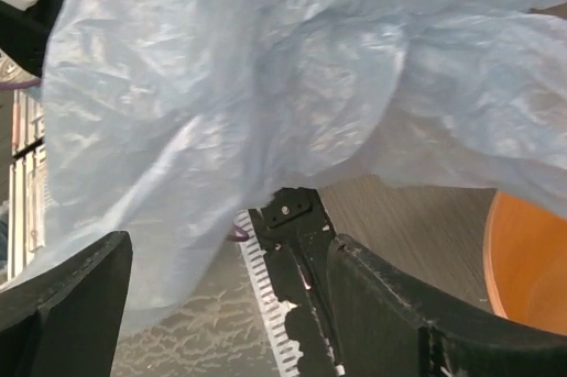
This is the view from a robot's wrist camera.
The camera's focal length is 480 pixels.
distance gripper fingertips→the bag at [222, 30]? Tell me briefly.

I'd put it at 6.9 cm.

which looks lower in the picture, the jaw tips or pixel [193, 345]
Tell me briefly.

Pixel [193, 345] is lower in the picture.

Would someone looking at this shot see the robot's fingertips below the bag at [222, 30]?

Yes.

